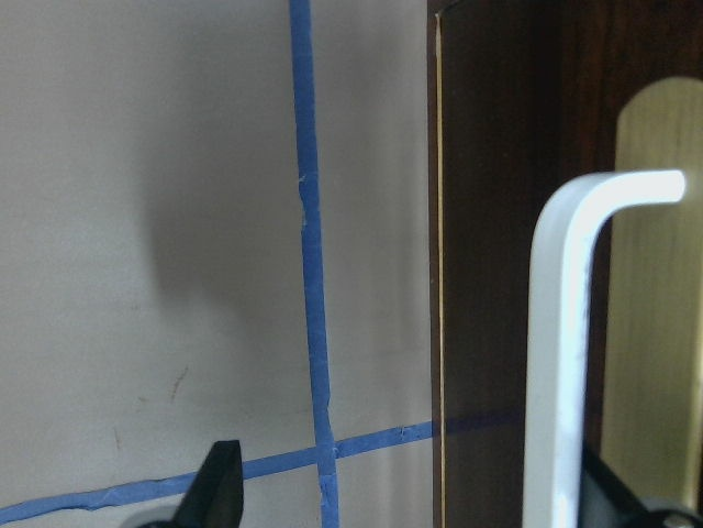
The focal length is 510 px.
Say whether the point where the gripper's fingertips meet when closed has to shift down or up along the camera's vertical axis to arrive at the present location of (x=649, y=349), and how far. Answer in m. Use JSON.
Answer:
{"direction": "up", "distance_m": 0.037}

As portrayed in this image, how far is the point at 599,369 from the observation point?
0.143 metres

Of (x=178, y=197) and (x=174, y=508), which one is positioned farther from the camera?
(x=174, y=508)

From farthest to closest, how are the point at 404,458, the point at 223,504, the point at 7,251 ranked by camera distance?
the point at 404,458, the point at 7,251, the point at 223,504

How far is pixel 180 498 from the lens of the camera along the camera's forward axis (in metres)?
0.257

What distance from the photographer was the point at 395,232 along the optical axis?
269 mm

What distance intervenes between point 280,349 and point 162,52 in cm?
14.9

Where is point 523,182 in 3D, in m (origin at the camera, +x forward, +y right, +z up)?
(0.187, 0.062, 0.031)

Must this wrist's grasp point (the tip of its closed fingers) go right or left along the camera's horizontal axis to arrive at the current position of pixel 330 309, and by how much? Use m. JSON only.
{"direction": "left", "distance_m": 0.025}

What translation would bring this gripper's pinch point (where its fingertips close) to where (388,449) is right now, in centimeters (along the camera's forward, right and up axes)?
(12.8, 0.7, -4.6)

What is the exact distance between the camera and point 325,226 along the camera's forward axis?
258mm

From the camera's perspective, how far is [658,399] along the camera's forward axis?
126 millimetres

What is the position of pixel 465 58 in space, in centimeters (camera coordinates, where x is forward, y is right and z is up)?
(22.2, 4.8, 9.0)

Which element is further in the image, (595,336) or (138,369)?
(138,369)

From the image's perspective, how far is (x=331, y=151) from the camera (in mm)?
253

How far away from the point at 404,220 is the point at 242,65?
11.0 cm

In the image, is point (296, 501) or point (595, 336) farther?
point (296, 501)

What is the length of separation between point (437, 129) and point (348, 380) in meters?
0.139

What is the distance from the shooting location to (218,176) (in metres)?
0.239

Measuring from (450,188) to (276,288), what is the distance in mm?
99

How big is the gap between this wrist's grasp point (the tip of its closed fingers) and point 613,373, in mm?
68

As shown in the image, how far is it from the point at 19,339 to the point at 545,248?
0.222 m

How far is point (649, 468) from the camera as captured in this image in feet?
0.427

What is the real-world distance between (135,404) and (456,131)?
19.9 centimetres

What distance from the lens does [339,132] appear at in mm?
252

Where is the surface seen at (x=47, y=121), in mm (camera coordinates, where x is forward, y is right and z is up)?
(215, -130, 61)

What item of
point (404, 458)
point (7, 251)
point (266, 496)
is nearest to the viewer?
point (7, 251)
